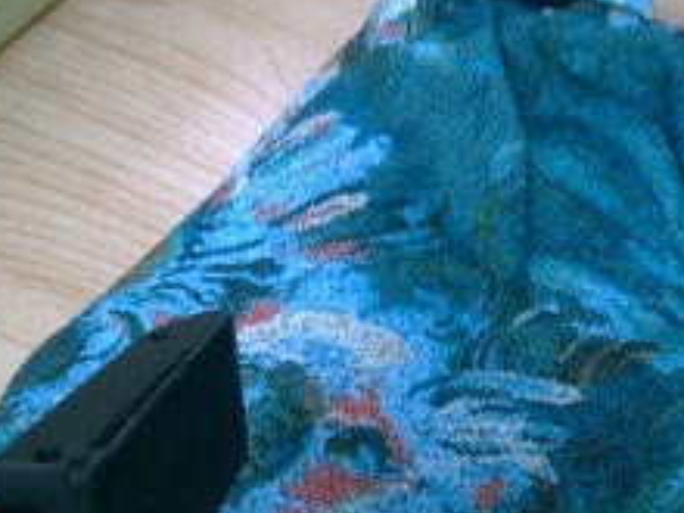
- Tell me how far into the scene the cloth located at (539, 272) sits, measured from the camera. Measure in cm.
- 13.9 cm.
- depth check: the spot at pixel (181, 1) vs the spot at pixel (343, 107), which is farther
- The spot at pixel (181, 1).
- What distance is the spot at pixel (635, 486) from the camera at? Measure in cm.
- 11.6 cm.
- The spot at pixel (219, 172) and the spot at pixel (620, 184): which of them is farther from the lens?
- The spot at pixel (219, 172).
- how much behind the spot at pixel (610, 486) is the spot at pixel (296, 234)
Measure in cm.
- 2.6 cm.
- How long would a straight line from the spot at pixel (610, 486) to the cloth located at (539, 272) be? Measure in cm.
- 4.6 cm.
